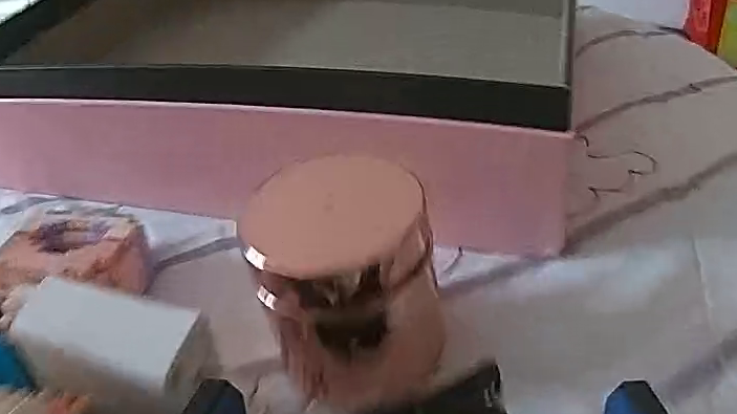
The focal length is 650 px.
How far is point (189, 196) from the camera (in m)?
0.223
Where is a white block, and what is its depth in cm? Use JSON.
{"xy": [132, 353], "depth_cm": 13.2}
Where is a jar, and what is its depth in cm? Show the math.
Pixel: (337, 240)
Edge pixels: (259, 298), (432, 269)
Apparent span = √((432 - 259)² + (298 - 269)²) = 175 px
Real span ≈ 4.1 cm
Distance from the camera = focal length × real span / apparent span = 650 × 4.1 / 175 = 15.2 cm
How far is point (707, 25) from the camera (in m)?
1.056
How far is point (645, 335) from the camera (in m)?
0.173
